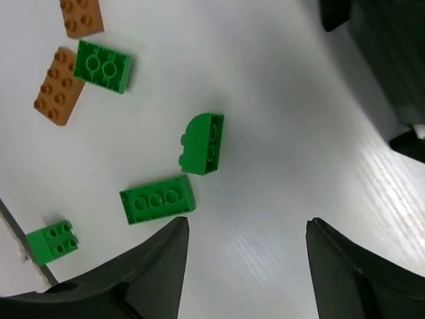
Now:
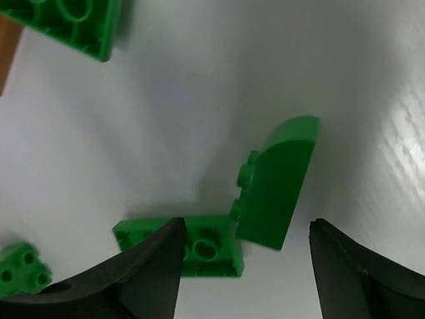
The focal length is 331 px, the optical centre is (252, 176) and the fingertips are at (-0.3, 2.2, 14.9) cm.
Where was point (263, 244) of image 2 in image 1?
[195, 173]
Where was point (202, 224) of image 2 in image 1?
[168, 180]
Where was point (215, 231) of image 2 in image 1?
[176, 184]
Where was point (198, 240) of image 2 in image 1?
[167, 191]
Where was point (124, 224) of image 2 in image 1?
[125, 189]
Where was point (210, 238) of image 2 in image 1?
[174, 189]
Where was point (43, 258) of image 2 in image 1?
[74, 231]
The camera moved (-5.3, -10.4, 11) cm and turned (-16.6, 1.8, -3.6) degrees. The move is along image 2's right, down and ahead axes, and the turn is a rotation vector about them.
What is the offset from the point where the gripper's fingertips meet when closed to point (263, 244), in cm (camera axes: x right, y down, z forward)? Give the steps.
Match in image 1: (195, 173)
Lens distortion: small
Without the rotation = (195, 173) rotated by (16.6, -1.8, 3.6) degrees = (185, 70)
Shift in y = 70 − 244 = -174 px
Pixels from centre = 70 − 176 = -106 px
Depth = (focal length × move down − pixels from centre × move ahead) ÷ shift = (331 × (-10.4) − (-106) × 11) ÷ (-174) = (-3442.4 − (-1166)) ÷ (-174) = -2276.4 ÷ (-174) = 13.1 cm
Right of the camera = (x − centre x) × depth ÷ focal length = (263 − 252) × 13.1 ÷ 331 = 0.4 cm
Down from the camera = (y − centre y) × depth ÷ focal length = (244 − 176) × 13.1 ÷ 331 = 2.7 cm
From the fingertips = (right, down, depth) − fingertips = (0.4, 2.7, 13.1) − (-0.3, 2.2, 14.9) = (0.7, 0.5, -1.8) cm
If I closed now, would that point be between the fingertips? maybe
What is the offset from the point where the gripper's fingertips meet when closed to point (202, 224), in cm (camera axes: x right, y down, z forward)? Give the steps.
Match in image 1: (168, 180)
Lens distortion: small
Without the rotation = (168, 180) rotated by (16.6, -1.8, 3.6) degrees = (156, 75)
Shift in y = 75 − 224 = -149 px
Pixels from centre = 75 − 176 = -101 px
Depth = (focal length × move down − pixels from centre × move ahead) ÷ shift = (331 × (-10.4) − (-101) × 11) ÷ (-149) = (-3442.4 − (-1111)) ÷ (-149) = -2331.4 ÷ (-149) = 15.6 cm
Right of the camera = (x − centre x) × depth ÷ focal length = (202 − 252) × 15.6 ÷ 331 = -2.4 cm
Down from the camera = (y − centre y) × depth ÷ focal length = (224 − 176) × 15.6 ÷ 331 = 2.3 cm
From the fingertips = (right, down, depth) − fingertips = (-2.4, 2.3, 15.6) − (-0.3, 2.2, 14.9) = (-2.1, 0.1, 0.7) cm
If I closed now, would that point be between the fingertips? maybe
